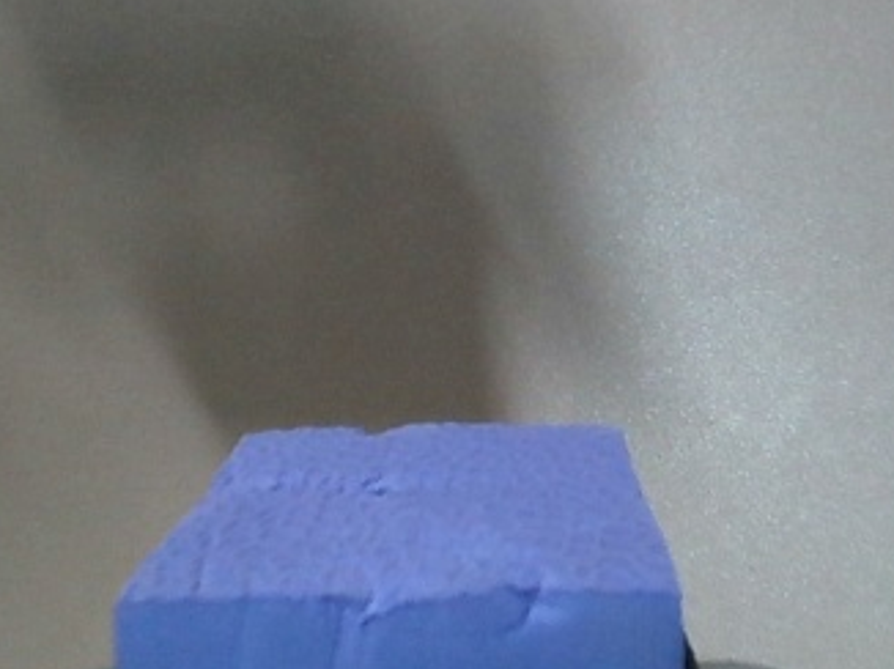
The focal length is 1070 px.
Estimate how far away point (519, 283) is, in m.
0.238
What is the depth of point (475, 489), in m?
0.135
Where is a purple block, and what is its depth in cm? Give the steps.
Position in the image: (401, 648)
Edges: (119, 645), (681, 645)
Span in the image = 681 - 119 = 562 px
True span ≈ 5.8 cm
Depth = focal length * true span / span in the image = 1070 * 5.8 / 562 = 11.0 cm
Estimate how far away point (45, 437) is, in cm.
24.2
